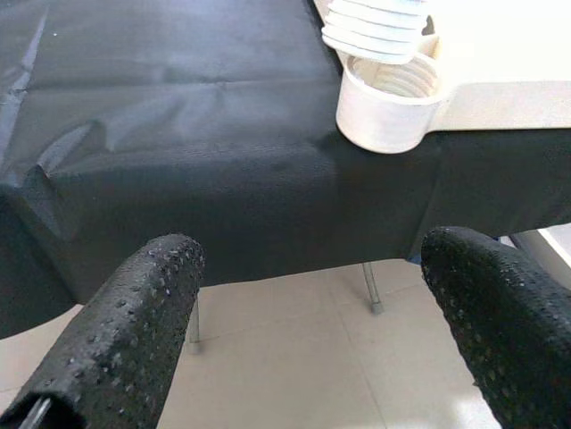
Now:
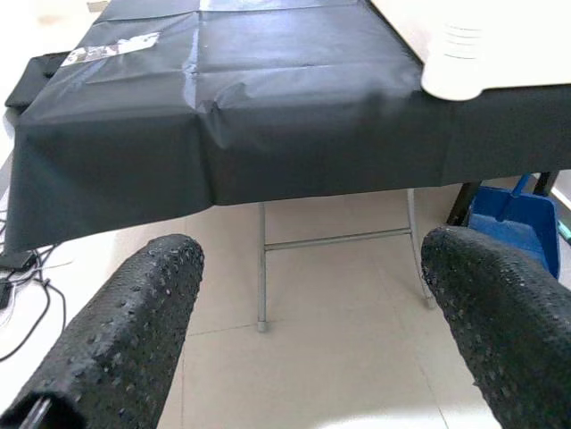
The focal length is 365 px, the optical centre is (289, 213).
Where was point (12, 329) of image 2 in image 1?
out of view
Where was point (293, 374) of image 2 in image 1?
[229, 403]
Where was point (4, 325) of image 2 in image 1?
out of view
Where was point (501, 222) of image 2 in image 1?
hidden
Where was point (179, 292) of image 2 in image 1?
on the gripper
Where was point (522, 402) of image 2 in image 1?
on the gripper
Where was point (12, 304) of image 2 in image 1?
out of view
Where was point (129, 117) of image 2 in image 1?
out of view
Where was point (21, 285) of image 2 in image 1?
out of view
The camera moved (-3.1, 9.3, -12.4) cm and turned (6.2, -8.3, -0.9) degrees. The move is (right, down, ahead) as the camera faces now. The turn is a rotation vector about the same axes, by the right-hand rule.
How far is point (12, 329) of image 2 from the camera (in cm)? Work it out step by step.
In image 1: out of view, so can't triangulate
Depth by eye ≈ 88.3 cm
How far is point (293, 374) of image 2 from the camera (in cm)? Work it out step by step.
In image 1: (229, 403)
Lens distortion: small
Without the rotation = (229, 403) rotated by (-6.2, 8.3, 0.9) degrees = (277, 453)
Disparity in y = 453 − 374 = 79 px
Pixels from centre = 453 − 213 = 240 px
Depth = (focal length × move down − pixels from centre × move ahead) ÷ disparity = (365 × 9.3 − 240 × (-12.4)) ÷ 79 = (3394.5 − (-2976)) ÷ 79 = 6370.5 ÷ 79 = 80.6 cm
